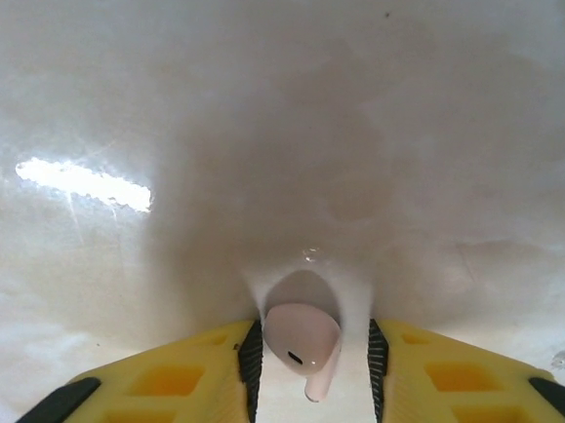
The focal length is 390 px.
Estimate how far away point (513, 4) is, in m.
0.062
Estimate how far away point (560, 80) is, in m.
0.069
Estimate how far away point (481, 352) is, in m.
0.071
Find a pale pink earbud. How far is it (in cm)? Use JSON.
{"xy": [302, 334], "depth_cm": 8.6}
